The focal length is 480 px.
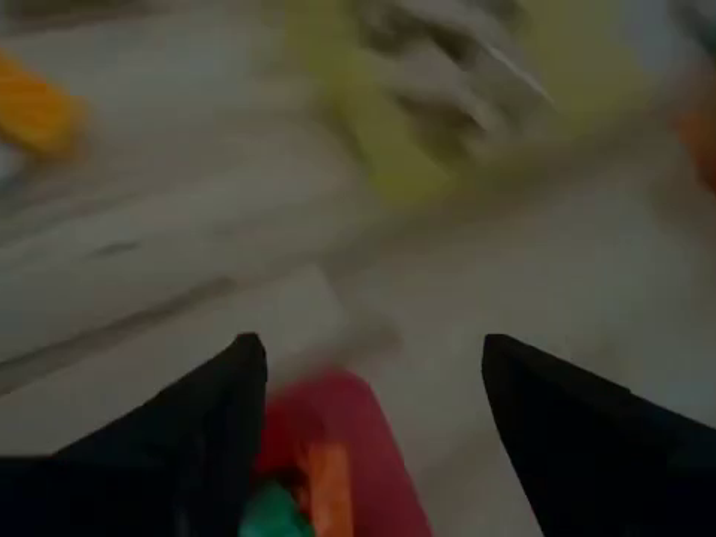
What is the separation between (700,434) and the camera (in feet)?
0.21

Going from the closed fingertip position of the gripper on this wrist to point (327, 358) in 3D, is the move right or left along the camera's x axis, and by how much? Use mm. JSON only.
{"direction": "left", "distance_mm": 23}

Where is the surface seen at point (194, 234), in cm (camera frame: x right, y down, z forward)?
(-9.1, -1.9, 26.6)

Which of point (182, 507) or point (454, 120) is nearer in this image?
point (182, 507)

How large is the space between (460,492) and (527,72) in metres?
0.29

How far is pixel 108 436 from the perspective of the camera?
5.9 centimetres

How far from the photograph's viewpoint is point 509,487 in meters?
0.29

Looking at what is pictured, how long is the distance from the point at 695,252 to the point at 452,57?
25.4 cm

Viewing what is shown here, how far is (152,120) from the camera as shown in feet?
0.90

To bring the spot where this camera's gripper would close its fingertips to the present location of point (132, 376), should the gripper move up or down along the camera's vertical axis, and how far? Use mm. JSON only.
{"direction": "down", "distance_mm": 35}

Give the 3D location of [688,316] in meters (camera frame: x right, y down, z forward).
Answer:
(0.249, 0.037, 0.372)

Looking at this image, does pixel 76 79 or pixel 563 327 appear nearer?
pixel 76 79

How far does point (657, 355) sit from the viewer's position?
0.35 metres

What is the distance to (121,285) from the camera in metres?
0.25

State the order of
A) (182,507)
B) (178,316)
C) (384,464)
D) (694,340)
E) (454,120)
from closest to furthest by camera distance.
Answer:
(182,507), (384,464), (178,316), (454,120), (694,340)

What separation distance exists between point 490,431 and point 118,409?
0.21 metres

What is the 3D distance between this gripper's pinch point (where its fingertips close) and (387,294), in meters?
0.19

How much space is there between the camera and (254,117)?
296 mm

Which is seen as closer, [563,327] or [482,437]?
[482,437]

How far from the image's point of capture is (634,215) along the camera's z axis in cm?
38.1

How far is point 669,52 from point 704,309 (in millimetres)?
238

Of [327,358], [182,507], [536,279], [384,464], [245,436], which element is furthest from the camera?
[536,279]

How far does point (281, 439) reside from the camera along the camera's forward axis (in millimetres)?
222

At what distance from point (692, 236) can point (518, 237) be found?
0.551ft

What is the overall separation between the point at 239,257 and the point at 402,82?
0.14m

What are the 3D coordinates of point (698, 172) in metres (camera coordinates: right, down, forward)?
(0.287, -0.081, 0.417)

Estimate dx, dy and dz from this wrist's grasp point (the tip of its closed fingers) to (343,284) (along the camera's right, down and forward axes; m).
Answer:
(-0.014, -0.011, 0.178)
